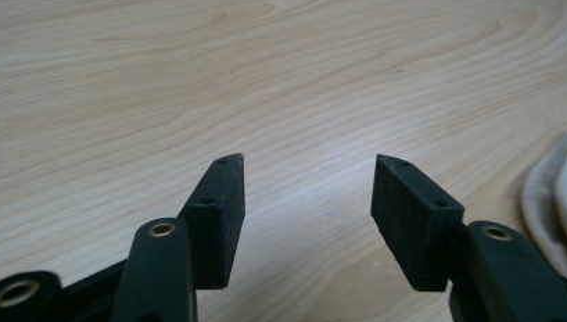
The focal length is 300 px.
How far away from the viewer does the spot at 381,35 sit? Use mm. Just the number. 244
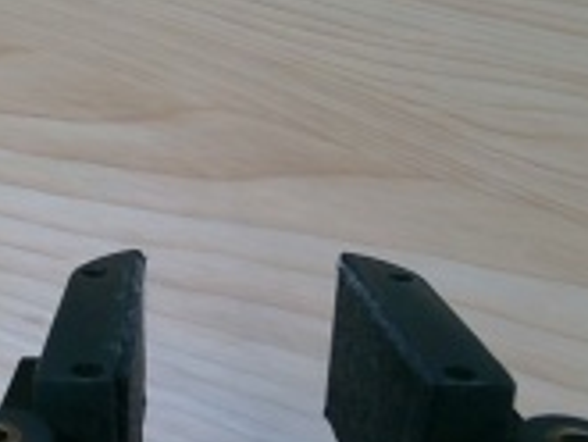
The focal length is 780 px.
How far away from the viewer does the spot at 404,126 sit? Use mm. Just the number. 188
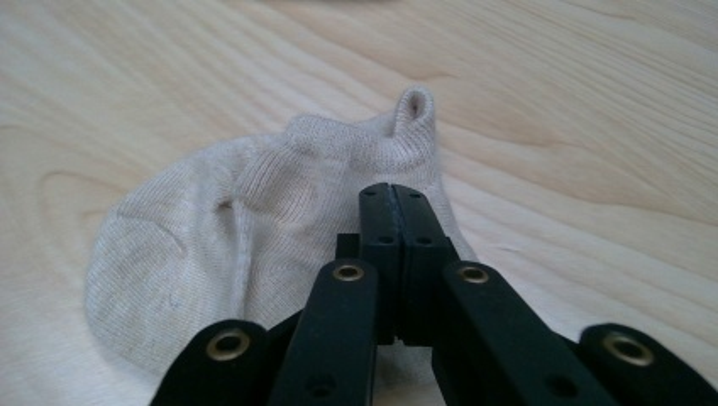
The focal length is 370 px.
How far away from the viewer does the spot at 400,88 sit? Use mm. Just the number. 144
